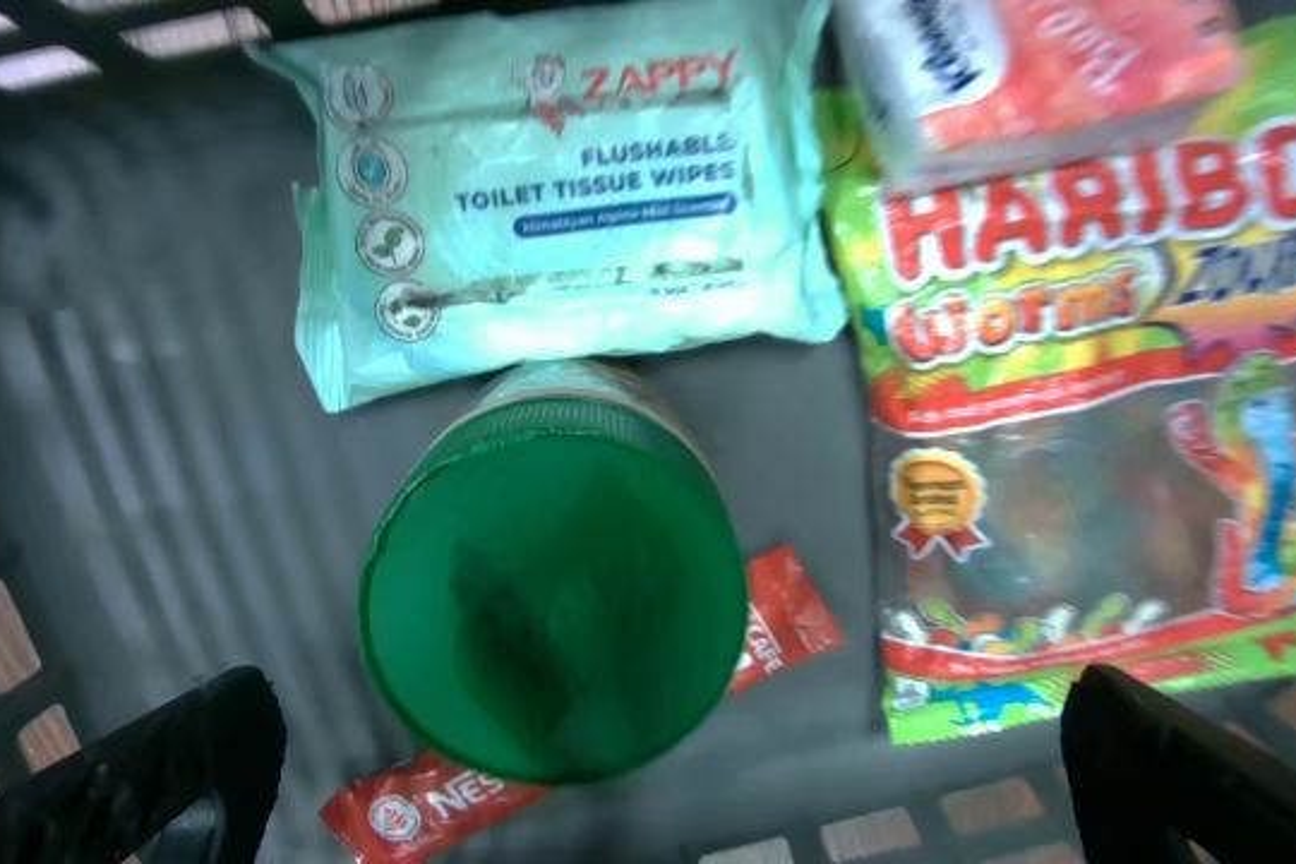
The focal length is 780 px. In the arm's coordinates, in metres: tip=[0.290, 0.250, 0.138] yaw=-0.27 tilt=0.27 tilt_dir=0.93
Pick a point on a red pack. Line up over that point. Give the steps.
Red pack: at (416, 807)
Going straight down, the gripper lands at: (661, 622)
Error right in the image ≈ -0.062 m
Error up in the image ≈ -0.092 m
Image right, in the arm's axes = (cos(yaw), sin(yaw)) = (cos(-0.27), sin(-0.27)) = (0.964, -0.267)
Image up, in the arm's axes = (-sin(yaw), cos(yaw)) = (0.267, 0.964)
Move = error right × image right + error up × image up = -0.062 × (0.964, -0.267) + (-0.092) × (0.267, 0.964) = (-0.084, -0.072) m
New position = tip + move = (0.290, 0.250) + (-0.084, -0.072) = (0.206, 0.178) m
Distance to move = √((-0.084)² + (-0.072)²) = 0.111 m
Already lined up (within 0.02 m)? 0.111 ≥ 0.02, so no
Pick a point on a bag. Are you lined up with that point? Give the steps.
Bag: at (1093, 298)
Going straight down, the gripper lands at: (661, 622)
Error right in the image ≈ 0.105 m
Error up in the image ≈ 0.047 m
Image right, in the arm's axes = (cos(yaw), sin(yaw)) = (cos(-0.27), sin(-0.27)) = (0.964, -0.267)
Image up, in the arm's axes = (-sin(yaw), cos(yaw)) = (0.267, 0.964)
Move = error right × image right + error up × image up = 0.105 × (0.964, -0.267) + 0.047 × (0.267, 0.964) = (0.114, 0.017) m
New position = tip + move = (0.290, 0.250) + (0.114, 0.017) = (0.404, 0.267) m
Distance to move = √(0.114² + 0.017²) = 0.115 m
Lined up (within 0.02 m)? 0.115 ≥ 0.02, so no
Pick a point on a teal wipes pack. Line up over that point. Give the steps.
Teal wipes pack: at (560, 212)
Going straight down, the gripper lands at: (661, 622)
Error right in the image ≈ -0.018 m
Error up in the image ≈ 0.065 m
Image right, in the arm's axes = (cos(yaw), sin(yaw)) = (cos(-0.27), sin(-0.27)) = (0.964, -0.267)
Image up, in the arm's axes = (-sin(yaw), cos(yaw)) = (0.267, 0.964)
Move = error right × image right + error up × image up = -0.018 × (0.964, -0.267) + 0.065 × (0.267, 0.964) = (0.000, 0.067) m
New position = tip + move = (0.290, 0.250) + (0.000, 0.067) = (0.290, 0.317) m
Distance to move = √(0.000² + 0.067²) = 0.067 m
Already lined up (within 0.02 m)? 0.067 ≥ 0.02, so no
